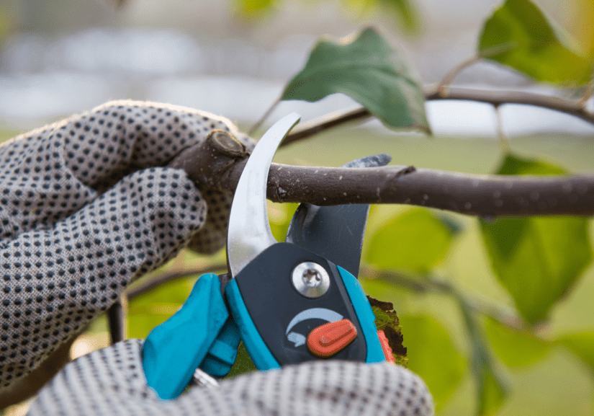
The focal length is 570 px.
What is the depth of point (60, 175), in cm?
22.2
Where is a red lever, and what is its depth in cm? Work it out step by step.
Position in the image: (331, 337)
Opposite edges: (307, 347), (354, 326)
Size in the image = √((354 - 307)² + (347 - 326)²) = 51 px
Real size ≈ 1.6 cm
Depth = focal length × real size / size in the image = 570 × 1.6 / 51 = 17.9 cm
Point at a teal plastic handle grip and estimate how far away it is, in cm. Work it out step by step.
Position in the image: (186, 339)
Opposite edges: (154, 389), (219, 282)
Size in the image = √((219 - 154)² + (389 - 282)²) = 125 px
Real size ≈ 3.9 cm
Depth = focal length × real size / size in the image = 570 × 3.9 / 125 = 17.8 cm
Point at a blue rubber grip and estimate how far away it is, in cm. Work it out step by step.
Position in the image: (363, 316)
Opposite edges: (340, 266), (379, 362)
Size in the image = √((379 - 340)² + (362 - 266)²) = 104 px
Real size ≈ 3.4 cm
Depth = focal length × real size / size in the image = 570 × 3.4 / 104 = 18.6 cm
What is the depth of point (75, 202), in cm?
22.7
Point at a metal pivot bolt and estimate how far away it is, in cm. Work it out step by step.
Position in the image: (310, 280)
Opposite edges: (294, 268), (327, 291)
Size in the image = √((327 - 294)² + (291 - 268)²) = 40 px
Real size ≈ 1.3 cm
Depth = focal length × real size / size in the image = 570 × 1.3 / 40 = 18.5 cm
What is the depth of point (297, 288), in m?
0.185
